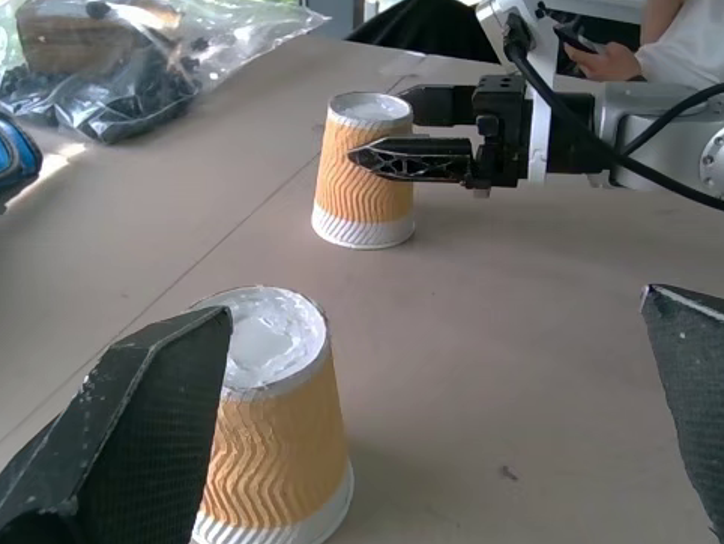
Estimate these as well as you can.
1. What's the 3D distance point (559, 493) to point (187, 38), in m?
roughly 0.588 m
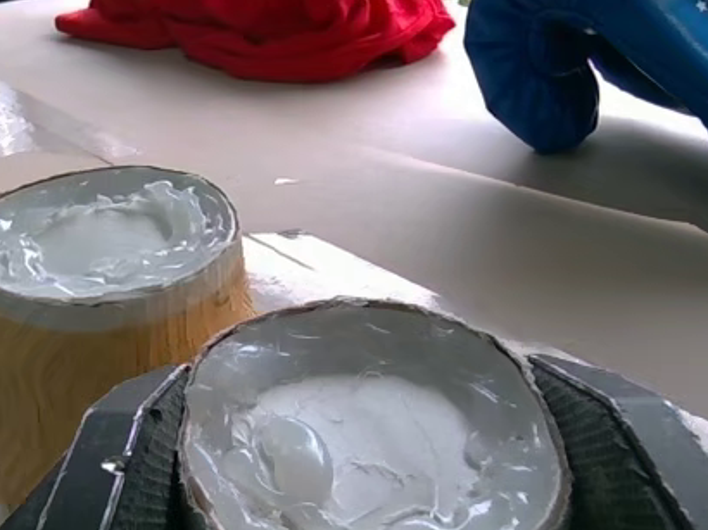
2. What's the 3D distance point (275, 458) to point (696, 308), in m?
roughly 0.198 m
